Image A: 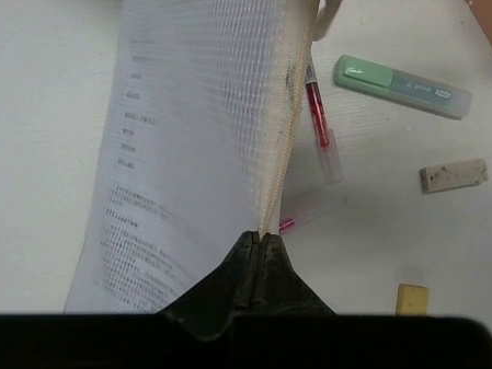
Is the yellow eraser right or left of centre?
right
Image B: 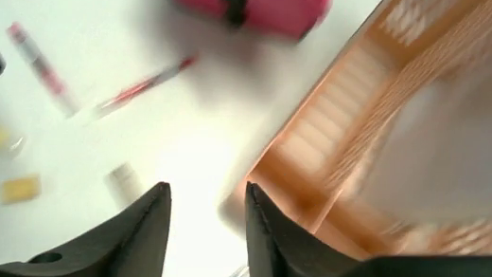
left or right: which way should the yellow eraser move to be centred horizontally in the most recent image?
right
